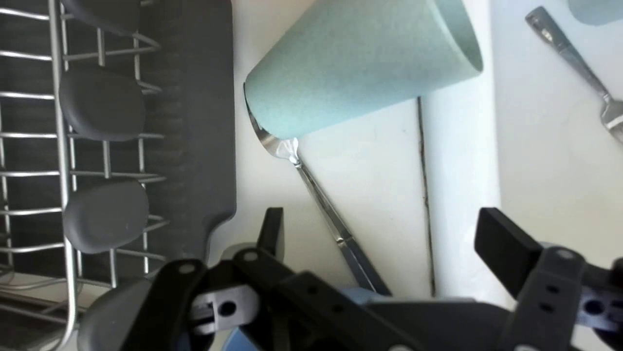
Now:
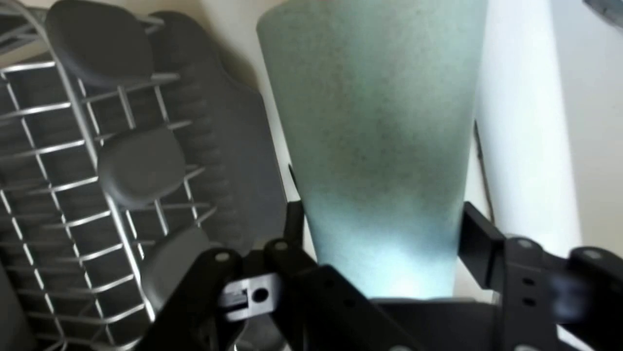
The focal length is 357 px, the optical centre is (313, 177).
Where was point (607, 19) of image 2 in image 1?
[547, 40]
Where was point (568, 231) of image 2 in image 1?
[491, 162]
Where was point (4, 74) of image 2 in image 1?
out of view
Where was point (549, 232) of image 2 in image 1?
[474, 160]
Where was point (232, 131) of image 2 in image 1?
[199, 38]
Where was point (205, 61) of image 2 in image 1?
out of view
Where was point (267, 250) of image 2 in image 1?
on the gripper
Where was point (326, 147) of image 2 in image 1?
out of view
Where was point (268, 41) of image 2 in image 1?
out of view
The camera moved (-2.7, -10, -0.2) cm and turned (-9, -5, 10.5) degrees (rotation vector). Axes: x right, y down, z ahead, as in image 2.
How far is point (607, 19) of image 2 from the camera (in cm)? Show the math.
Same point in image 1: (547, 40)
Lens distortion: small
Without the rotation = (547, 40) rotated by (9, 5, -10.5) degrees = (579, -93)
Shift in y = -93 - 19 = -112 px
Pixels from centre = -93 - 177 = -270 px
Depth = (focal length * move down - pixels from centre * move ahead) / shift = (357 * (-10) - (-270) * (-0.2)) / (-112) = (-3570 - 54) / (-112) = -3624 / (-112) = 32.4 cm
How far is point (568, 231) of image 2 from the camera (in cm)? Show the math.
Same point in image 1: (491, 162)
Lens distortion: small
Without the rotation = (491, 162) rotated by (9, 5, -10.5) degrees = (526, 65)
Shift in y = 65 - 231 = -166 px
Pixels from centre = 65 - 177 = -112 px
Depth = (focal length * move down - pixels from centre * move ahead) / shift = (357 * (-10) - (-112) * (-0.2)) / (-166) = (-3570 - 22.4) / (-166) = -3592.4 / (-166) = 21.6 cm
